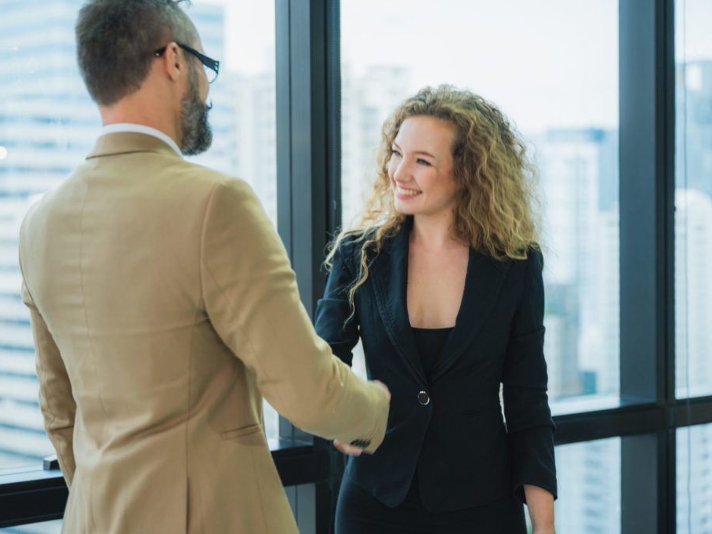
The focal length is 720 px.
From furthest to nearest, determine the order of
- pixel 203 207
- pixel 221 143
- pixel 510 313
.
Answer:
pixel 221 143 → pixel 510 313 → pixel 203 207

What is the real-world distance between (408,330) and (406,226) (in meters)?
0.33

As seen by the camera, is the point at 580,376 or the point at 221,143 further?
the point at 580,376

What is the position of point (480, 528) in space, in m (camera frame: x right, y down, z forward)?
(0.29, 0.61, 1.70)

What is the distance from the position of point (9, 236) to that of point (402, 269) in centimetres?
112

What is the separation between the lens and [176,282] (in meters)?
1.11

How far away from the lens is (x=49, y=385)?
4.50 feet

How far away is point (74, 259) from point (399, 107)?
42.0 inches

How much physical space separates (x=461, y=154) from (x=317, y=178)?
2.14 ft

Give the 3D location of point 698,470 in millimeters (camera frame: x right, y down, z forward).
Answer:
(1389, 824, 2947)

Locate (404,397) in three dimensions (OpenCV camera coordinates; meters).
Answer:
(0.11, 0.31, 1.72)

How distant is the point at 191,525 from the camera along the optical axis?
1174 mm

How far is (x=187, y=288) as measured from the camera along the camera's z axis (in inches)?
43.9

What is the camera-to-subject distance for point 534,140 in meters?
2.79

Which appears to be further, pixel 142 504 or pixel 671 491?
pixel 671 491

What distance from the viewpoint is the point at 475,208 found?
73.3 inches

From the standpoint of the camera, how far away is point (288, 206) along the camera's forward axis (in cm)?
244

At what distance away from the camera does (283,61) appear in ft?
7.94

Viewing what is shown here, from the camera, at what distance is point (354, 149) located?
2.52m

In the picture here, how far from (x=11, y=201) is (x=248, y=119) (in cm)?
78

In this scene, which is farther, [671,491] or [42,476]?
[671,491]

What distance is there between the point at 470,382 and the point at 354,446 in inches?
18.4

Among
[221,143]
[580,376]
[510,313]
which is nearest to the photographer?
[510,313]
